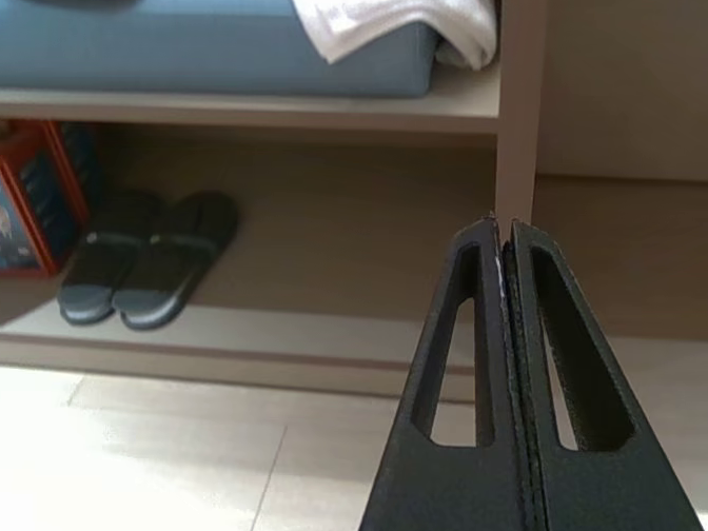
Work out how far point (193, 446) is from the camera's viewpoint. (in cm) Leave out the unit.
91
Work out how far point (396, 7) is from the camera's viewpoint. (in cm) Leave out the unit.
60
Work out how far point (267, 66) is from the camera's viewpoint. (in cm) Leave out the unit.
66
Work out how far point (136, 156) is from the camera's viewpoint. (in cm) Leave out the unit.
130
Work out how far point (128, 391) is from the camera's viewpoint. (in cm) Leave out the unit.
99
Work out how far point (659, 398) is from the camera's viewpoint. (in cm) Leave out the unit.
86
